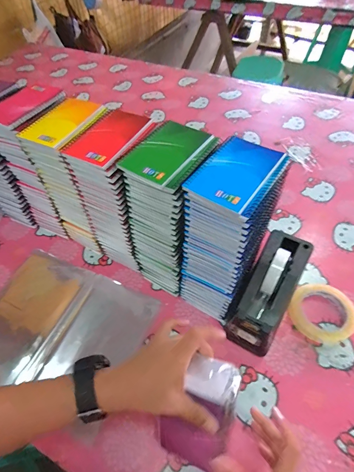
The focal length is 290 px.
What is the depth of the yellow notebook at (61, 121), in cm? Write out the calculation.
Endpoints: (22, 144), (84, 100)
Actual size ≈ 12.8 cm
Size in pixels = √((84 - 22)² + (144 - 100)²) = 76 px
Distance from the camera = focal length · actual size / size in pixels = 290 · 12.8 / 76 = 48.8 cm
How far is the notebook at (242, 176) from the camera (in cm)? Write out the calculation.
Endpoints: (183, 188), (287, 156)
Actual size ≈ 14.4 cm
Size in pixels = √((287 - 183)² + (188 - 156)²) = 109 px
Distance from the camera = focal length · actual size / size in pixels = 290 · 14.4 / 109 = 38.3 cm
